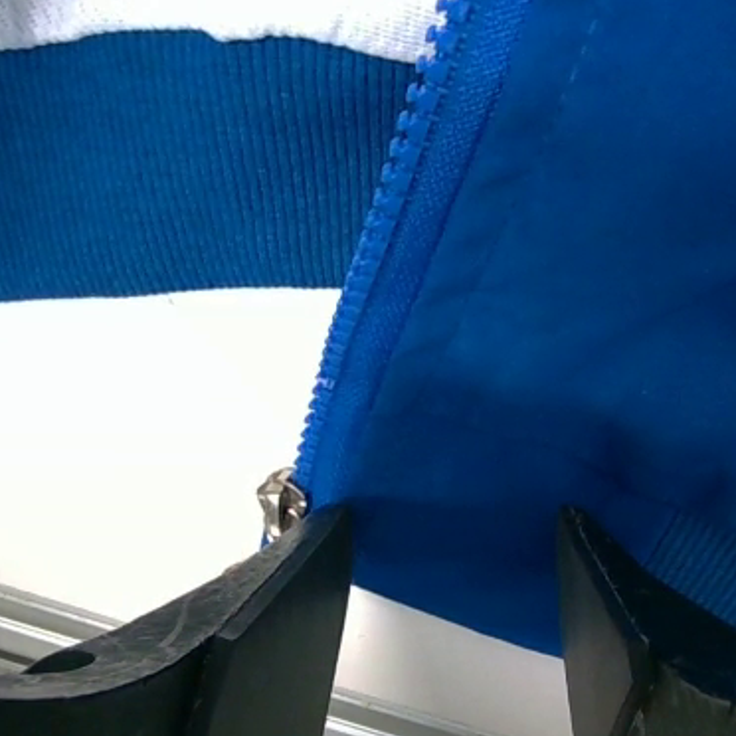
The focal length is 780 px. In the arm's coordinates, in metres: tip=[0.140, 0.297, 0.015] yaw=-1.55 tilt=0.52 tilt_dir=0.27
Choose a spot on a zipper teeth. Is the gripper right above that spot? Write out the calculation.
Zipper teeth: pixel (434, 68)
Where the gripper would land: (449, 527)
Error right in the picture ≈ 0.003 m
Error up in the picture ≈ 0.079 m
Picture right, in the arm's axes = (cos(yaw), sin(yaw)) = (cos(-1.55), sin(-1.55)) = (0.021, -1.000)
Picture up, in the arm's axes = (-sin(yaw), cos(yaw)) = (1.000, 0.021)
Move = error right · picture right + error up · picture up = 0.003 · (0.021, -1.000) + 0.079 · (1.000, 0.021) = (0.079, -0.001) m
Target = tip + move = (0.140, 0.297) + (0.079, -0.001) = (0.219, 0.296) m
Length of the move = √(0.079² + (-0.001)²) = 0.079 m
Lined up (within 0.02 m)? 0.079 ≥ 0.02, so no
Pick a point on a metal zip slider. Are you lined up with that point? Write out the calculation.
Metal zip slider: pixel (285, 503)
Where the gripper would land: (449, 527)
Error right in the picture ≈ -0.032 m
Error up in the picture ≈ 0.004 m
Picture right, in the arm's axes = (cos(yaw), sin(yaw)) = (cos(-1.55), sin(-1.55)) = (0.021, -1.000)
Picture up, in the arm's axes = (-sin(yaw), cos(yaw)) = (1.000, 0.021)
Move = error right · picture right + error up · picture up = -0.032 · (0.021, -1.000) + 0.004 · (1.000, 0.021) = (0.003, 0.032) m
Target = tip + move = (0.140, 0.297) + (0.003, 0.032) = (0.143, 0.329) m
Length of the move = √(0.003² + 0.032²) = 0.032 m
Lined up (within 0.02 m)? 0.032 ≥ 0.02, so no
